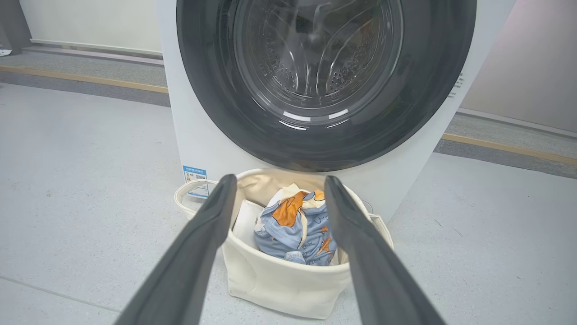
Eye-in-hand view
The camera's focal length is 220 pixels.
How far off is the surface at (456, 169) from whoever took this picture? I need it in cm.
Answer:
About 104.3 cm.
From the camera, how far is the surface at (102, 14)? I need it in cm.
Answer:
About 130.8 cm.
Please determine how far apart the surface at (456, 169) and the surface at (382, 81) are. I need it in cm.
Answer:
About 91.4 cm.
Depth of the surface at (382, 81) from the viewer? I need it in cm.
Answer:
About 41.4 cm.
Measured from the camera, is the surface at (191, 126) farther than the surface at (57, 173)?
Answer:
No.
